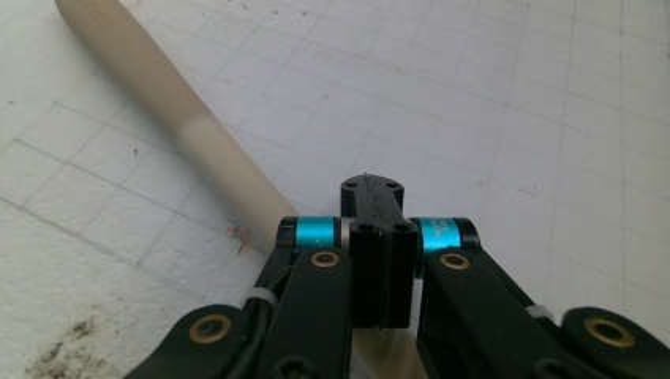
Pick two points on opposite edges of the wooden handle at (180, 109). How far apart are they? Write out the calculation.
Actual span ~ 1.6 cm
Edges: (163, 125), (196, 96)
Apparent span = sqrt((196 - 163)**2 + (125 - 96)**2) = 44 px
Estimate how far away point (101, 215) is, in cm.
11.4
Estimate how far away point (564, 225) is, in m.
0.120
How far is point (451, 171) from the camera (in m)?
0.129
